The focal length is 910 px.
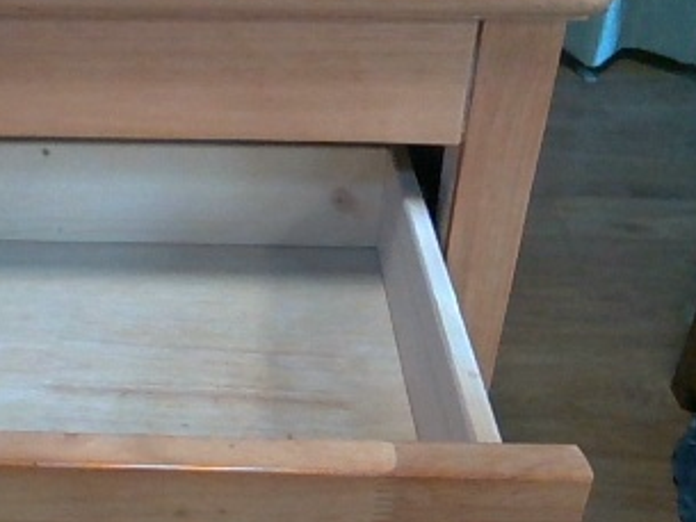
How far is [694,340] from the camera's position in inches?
35.64

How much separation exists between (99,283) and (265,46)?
17.9 centimetres

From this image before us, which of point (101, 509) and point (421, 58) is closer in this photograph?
point (101, 509)

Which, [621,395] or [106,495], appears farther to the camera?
[621,395]

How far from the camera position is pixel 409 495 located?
26.9 cm

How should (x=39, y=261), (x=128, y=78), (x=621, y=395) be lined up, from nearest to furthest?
(x=128, y=78), (x=39, y=261), (x=621, y=395)

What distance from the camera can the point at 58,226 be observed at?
0.52 m

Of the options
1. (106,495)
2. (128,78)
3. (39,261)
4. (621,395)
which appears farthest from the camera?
(621,395)

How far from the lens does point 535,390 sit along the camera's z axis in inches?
36.17

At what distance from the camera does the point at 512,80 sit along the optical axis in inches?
16.63

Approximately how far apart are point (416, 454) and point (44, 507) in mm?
110

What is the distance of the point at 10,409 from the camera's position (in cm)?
41.4

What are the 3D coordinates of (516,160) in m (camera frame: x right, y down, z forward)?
(0.079, -0.048, 0.447)

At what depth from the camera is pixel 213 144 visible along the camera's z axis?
0.43 meters

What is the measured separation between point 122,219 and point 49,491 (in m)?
0.28

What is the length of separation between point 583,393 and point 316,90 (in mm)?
597

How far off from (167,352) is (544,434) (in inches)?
19.75

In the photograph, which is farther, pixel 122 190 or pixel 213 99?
pixel 122 190

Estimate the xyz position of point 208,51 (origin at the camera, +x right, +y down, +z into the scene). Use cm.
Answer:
(-6.2, -9.3, 39.7)

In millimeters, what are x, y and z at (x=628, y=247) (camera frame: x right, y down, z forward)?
(336, -18, 1167)

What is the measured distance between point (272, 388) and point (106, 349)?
0.09 m

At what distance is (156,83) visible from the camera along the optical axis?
1.324ft

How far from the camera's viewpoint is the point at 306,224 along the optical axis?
21.05 inches
